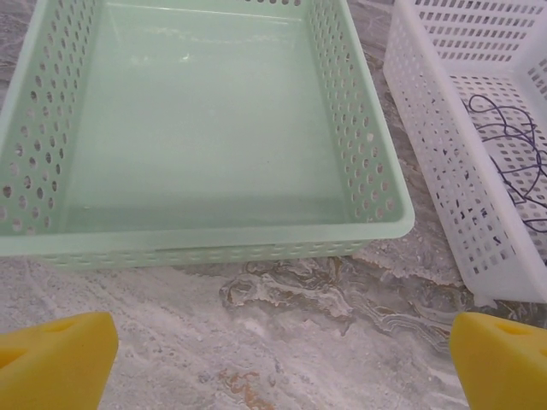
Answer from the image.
The teal basket at pixel (177,131) would fall on which page of a book spread, right or left, if the image is printed as-is?
a. left
b. right
Answer: a
Would the test x > width / 2 evaluate to true for the teal basket at pixel (177,131)?
a. yes
b. no
Answer: b
In standard image coordinates, is the x value of the white basket at pixel (455,50) less than half the image width?
a. yes
b. no
Answer: b
